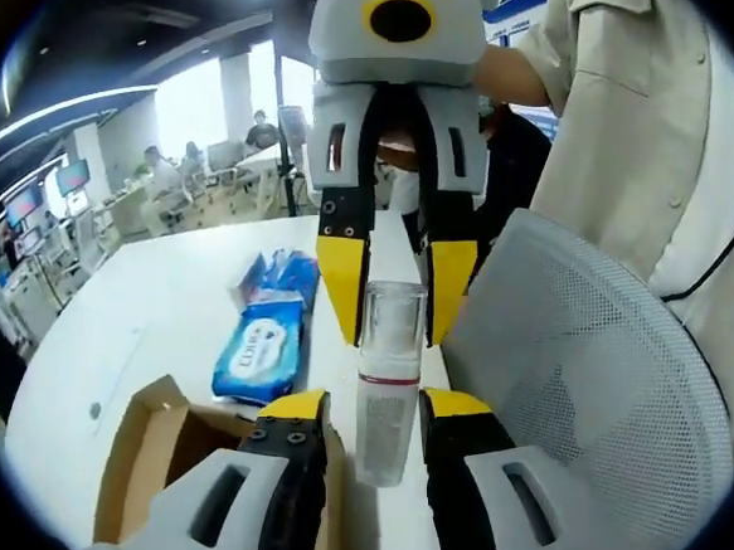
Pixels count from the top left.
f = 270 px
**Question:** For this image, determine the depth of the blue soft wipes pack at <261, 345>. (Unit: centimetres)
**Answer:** It's about 34.2 centimetres away.

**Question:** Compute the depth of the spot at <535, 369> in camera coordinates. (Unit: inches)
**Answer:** It's about 9.5 inches away.

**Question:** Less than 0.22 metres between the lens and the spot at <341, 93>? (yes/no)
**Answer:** Yes

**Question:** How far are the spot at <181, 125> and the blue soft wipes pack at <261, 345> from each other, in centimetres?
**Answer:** Around 548.7 centimetres.

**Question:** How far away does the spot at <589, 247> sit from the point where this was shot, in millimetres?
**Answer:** It's 188 millimetres away.

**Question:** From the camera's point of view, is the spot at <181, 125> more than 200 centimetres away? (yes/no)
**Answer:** Yes

